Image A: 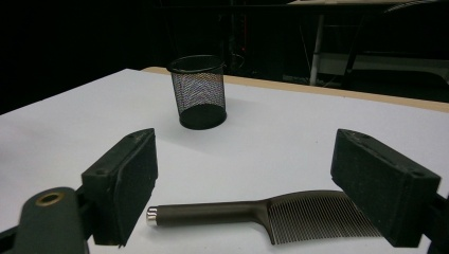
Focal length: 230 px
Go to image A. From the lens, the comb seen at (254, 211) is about 0.220 metres away.
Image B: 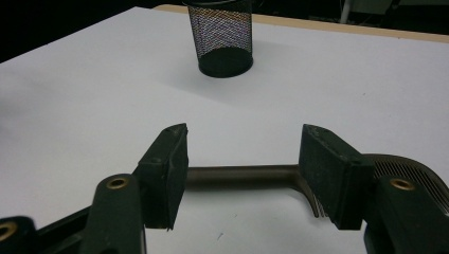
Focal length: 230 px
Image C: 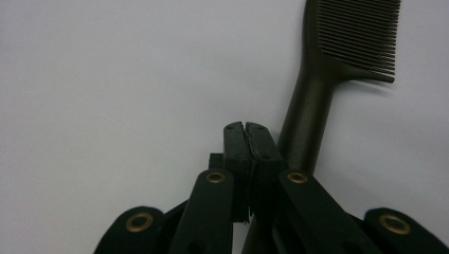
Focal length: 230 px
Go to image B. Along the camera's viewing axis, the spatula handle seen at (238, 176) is 0.186 metres out.
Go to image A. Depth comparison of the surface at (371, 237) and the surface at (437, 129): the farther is the surface at (437, 129).
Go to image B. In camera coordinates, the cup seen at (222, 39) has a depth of 0.286 metres.
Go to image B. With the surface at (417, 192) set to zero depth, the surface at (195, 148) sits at 0.173 metres.
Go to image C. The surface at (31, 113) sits 0.147 metres from the camera.
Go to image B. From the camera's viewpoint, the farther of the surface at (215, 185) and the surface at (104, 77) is the surface at (104, 77).
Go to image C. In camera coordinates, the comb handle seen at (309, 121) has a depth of 0.109 metres.
